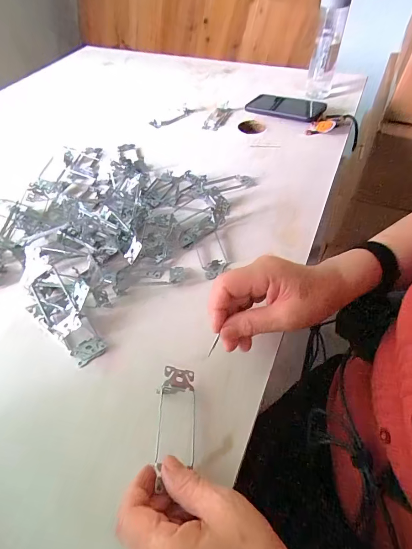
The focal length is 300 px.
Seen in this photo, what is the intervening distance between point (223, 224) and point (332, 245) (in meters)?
0.650

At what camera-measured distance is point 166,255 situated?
43.1 centimetres

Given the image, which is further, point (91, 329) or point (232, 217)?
point (232, 217)

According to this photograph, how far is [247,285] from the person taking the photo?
0.280m

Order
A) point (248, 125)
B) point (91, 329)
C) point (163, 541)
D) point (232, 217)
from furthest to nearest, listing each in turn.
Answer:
point (248, 125) → point (232, 217) → point (91, 329) → point (163, 541)

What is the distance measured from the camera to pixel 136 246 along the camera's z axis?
0.414 m

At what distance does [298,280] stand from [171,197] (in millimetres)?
303

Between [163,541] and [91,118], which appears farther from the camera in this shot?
[91,118]

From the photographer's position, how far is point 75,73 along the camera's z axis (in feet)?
3.028

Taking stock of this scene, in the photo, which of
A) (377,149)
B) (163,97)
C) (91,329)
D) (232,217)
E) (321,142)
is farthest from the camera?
(163,97)

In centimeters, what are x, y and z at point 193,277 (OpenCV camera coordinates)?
(-1.7, 0.4, 40.9)

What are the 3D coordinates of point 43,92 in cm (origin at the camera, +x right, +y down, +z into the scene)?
(-48.5, -54.1, 90.8)

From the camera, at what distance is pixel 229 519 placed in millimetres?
203

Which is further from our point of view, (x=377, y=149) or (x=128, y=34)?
(x=128, y=34)

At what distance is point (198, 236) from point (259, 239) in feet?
0.297

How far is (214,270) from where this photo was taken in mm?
414

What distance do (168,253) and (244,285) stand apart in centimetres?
18.1

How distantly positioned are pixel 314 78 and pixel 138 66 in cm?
50.8

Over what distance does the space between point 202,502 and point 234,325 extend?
0.138 m

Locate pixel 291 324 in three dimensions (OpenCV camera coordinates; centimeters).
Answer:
(7.9, 4.6, 28.2)

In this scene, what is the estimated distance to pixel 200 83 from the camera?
809 mm

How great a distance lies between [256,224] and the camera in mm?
468

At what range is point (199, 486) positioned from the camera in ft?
0.751
